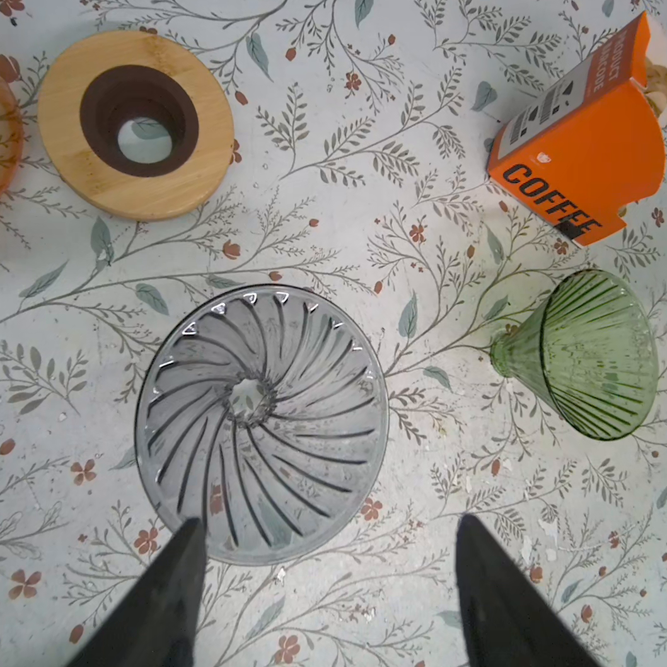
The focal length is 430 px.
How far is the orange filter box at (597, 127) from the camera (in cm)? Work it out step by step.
Actual size ≈ 9.6 cm
Endpoints: (558, 81), (653, 193)
Apparent size = √((653 − 558)² + (193 − 81)²) = 147 px
Depth = focal length × actual size / apparent size = 430 × 9.6 / 147 = 28.1 cm
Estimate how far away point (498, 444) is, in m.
0.318
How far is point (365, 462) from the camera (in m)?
0.199
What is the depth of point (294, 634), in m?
0.256
